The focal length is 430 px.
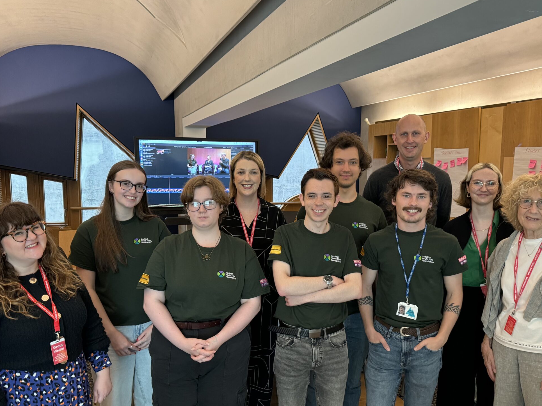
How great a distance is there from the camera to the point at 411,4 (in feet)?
6.11

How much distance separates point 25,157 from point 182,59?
3.26 metres

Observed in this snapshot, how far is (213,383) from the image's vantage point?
71.6 inches

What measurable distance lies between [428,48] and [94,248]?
1939 mm

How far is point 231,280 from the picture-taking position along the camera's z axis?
1.86 meters

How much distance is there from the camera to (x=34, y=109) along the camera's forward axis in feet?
21.9

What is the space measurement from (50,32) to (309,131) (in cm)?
426

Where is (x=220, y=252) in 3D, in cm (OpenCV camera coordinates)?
(-22, 22, 189)

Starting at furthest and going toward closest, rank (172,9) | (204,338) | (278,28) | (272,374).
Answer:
(172,9) > (278,28) > (272,374) > (204,338)

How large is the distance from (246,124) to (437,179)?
203 inches

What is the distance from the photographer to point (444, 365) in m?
2.30

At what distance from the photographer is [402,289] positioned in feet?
6.45

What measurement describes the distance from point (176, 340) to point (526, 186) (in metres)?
1.67

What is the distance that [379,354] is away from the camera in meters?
1.97

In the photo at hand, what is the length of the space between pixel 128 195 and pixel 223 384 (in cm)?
101

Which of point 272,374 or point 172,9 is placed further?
point 172,9

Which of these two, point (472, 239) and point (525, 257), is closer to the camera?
point (525, 257)

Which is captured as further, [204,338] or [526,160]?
[526,160]

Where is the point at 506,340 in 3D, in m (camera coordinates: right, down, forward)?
(1.07, 0.62, 1.88)

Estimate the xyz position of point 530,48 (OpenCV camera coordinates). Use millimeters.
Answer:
(2809, -1664, 4658)

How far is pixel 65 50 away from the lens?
22.3 feet

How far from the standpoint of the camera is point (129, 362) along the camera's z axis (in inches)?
84.4

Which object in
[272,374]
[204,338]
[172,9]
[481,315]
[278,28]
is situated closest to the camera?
[204,338]
